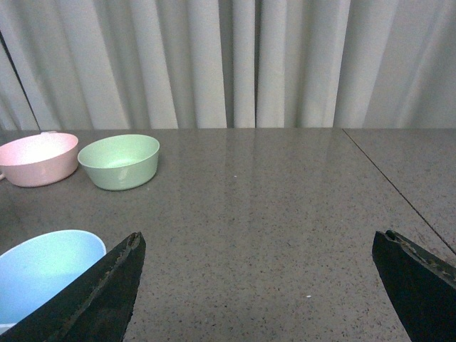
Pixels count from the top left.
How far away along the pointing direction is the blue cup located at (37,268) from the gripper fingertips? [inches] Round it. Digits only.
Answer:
3
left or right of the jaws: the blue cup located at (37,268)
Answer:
left
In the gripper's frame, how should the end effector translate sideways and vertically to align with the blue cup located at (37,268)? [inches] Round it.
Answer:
left 6; down 4
